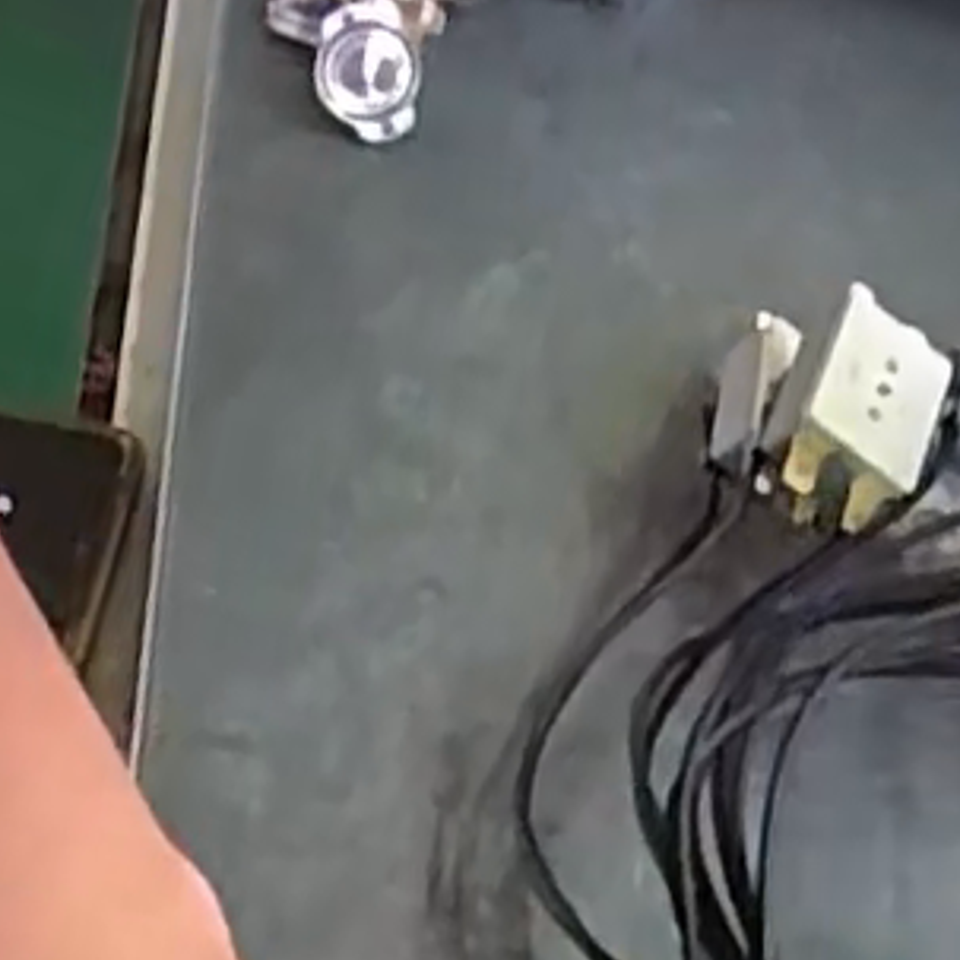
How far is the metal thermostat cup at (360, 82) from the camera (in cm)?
49.6
